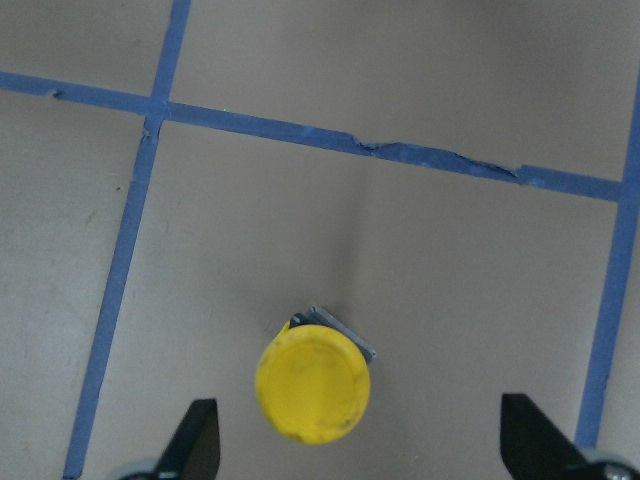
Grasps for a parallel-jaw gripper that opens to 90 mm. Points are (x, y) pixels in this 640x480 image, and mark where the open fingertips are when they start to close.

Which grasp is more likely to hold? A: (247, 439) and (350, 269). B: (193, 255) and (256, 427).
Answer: A

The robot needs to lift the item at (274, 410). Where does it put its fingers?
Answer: [[251, 335], [389, 401]]

